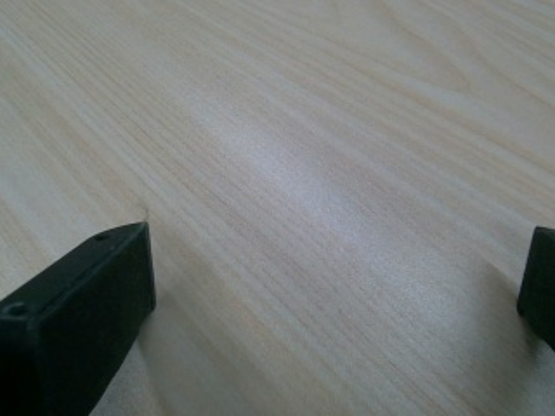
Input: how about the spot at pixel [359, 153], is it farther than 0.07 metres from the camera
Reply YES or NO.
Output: YES
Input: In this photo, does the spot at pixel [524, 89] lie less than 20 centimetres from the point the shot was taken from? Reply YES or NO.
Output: YES
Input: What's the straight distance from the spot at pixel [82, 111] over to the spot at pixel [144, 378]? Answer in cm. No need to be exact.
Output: 9 centimetres
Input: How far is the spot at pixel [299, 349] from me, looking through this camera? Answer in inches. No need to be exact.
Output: 4 inches
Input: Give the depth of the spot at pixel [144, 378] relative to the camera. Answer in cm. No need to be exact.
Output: 9 centimetres
